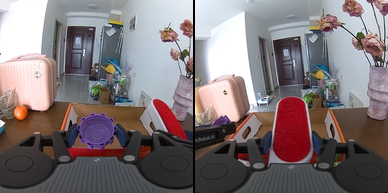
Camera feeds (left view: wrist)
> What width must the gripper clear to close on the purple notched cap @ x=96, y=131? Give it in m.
approx. 0.046 m
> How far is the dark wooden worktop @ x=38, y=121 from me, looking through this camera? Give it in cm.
approx. 39.9 cm
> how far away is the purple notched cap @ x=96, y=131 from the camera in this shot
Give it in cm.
approx. 14.5 cm
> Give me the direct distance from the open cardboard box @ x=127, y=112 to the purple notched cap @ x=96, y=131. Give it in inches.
approx. 13.5 in
